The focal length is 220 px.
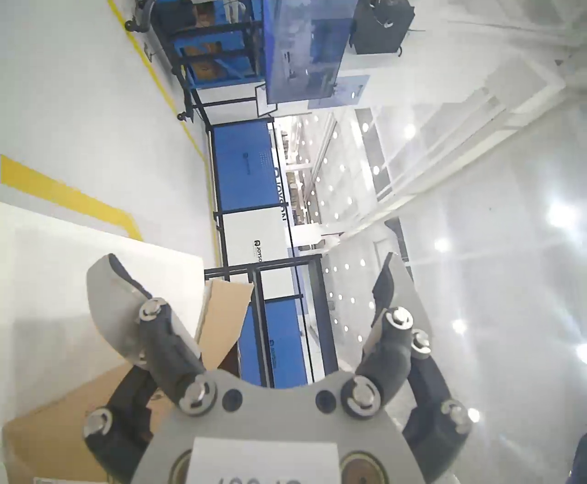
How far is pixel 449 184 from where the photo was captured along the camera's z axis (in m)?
4.791

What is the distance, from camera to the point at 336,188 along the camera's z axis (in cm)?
633.1

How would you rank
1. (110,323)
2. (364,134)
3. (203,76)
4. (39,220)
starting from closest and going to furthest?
(110,323) → (39,220) → (203,76) → (364,134)

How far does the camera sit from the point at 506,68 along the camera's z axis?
121.76 inches

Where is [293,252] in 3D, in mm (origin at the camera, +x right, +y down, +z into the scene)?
(195, 96, 3412)

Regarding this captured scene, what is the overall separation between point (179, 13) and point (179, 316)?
7.730 ft

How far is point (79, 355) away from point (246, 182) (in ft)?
11.013

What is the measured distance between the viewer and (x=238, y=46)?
207.4cm

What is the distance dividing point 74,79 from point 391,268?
1.593 metres

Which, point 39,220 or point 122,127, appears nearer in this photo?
point 39,220

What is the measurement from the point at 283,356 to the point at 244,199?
238.9cm

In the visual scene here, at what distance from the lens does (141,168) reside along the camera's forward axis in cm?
151.6

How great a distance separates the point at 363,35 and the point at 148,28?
257.2cm

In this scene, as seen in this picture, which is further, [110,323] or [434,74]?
[434,74]

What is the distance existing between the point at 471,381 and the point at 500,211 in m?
3.190

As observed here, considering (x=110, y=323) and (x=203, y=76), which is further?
(x=203, y=76)

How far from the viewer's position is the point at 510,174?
3.796m

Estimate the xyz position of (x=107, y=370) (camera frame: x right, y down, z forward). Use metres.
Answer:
(-0.238, 0.171, 0.287)

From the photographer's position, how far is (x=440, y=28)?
2871 mm

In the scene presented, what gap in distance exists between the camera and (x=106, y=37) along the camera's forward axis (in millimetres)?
1214

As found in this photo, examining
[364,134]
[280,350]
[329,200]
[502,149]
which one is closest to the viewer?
[280,350]

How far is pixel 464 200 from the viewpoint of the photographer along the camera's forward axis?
445.7cm

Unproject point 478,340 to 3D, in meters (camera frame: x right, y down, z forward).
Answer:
(3.642, 1.735, 3.821)
